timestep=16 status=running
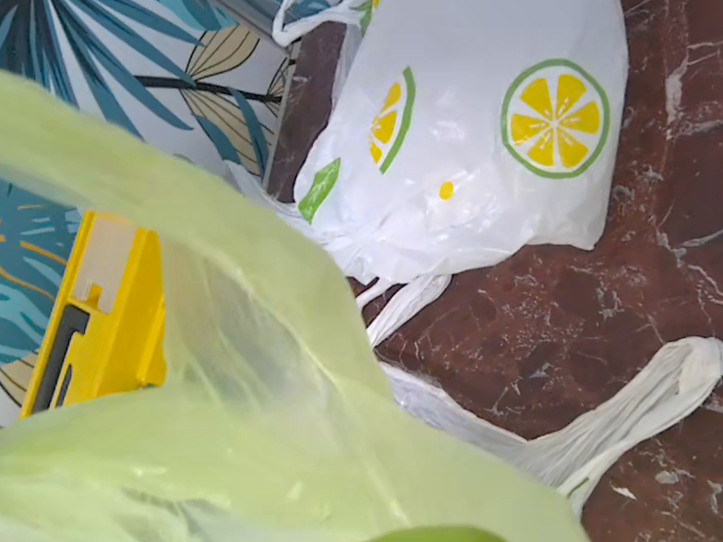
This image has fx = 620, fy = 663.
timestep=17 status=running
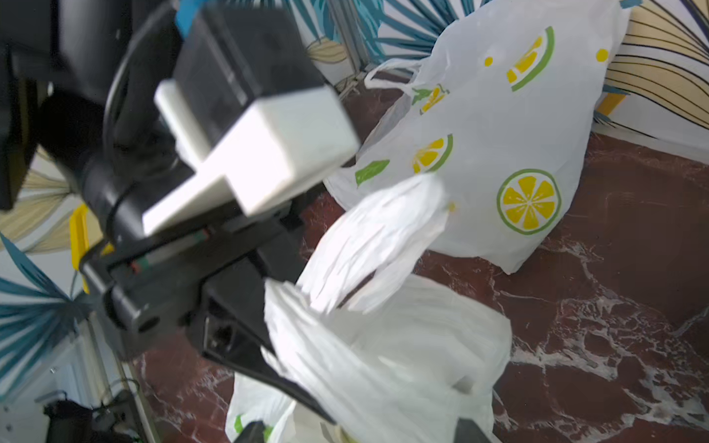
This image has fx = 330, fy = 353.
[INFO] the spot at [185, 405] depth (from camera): 18.6 in
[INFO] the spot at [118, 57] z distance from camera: 5.6 in
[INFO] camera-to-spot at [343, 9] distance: 28.7 in
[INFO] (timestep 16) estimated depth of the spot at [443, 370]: 19.0 in
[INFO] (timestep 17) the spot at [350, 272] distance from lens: 4.7 in
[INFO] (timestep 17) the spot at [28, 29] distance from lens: 5.2 in
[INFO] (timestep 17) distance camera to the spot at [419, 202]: 4.1 in
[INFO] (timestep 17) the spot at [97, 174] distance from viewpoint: 6.4 in
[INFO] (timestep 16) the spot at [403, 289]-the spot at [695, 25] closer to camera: the spot at [695, 25]
